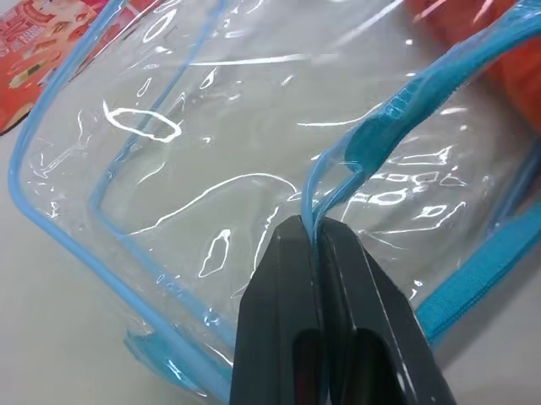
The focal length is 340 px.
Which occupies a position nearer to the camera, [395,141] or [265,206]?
[395,141]

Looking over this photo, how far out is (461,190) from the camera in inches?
4.56

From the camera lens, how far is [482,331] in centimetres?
9.9

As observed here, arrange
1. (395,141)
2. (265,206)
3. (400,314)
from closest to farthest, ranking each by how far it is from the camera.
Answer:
1. (400,314)
2. (395,141)
3. (265,206)

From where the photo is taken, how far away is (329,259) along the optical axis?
2.81 inches

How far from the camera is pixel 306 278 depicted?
0.216ft

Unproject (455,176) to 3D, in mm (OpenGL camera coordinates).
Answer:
(66, 10, -118)

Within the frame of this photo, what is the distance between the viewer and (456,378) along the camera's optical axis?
0.325 ft

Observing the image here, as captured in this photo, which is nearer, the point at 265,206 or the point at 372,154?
the point at 372,154

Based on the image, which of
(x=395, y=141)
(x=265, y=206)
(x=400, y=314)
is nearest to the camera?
(x=400, y=314)

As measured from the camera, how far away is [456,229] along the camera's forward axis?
11.0 centimetres

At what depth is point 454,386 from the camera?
99 mm

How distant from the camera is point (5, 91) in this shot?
1.048ft

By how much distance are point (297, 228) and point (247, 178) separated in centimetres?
7.0

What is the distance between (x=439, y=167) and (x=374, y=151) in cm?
4.6

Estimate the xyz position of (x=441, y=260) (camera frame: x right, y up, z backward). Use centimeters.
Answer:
(5.5, -1.8, -10.5)

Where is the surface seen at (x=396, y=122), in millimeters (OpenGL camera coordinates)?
(30, 19, -79)

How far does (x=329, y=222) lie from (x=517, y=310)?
2.64 inches

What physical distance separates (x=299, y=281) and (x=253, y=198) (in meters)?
0.077

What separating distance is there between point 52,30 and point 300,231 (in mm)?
406

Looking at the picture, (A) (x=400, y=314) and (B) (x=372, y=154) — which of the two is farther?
(B) (x=372, y=154)

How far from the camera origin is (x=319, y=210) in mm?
86
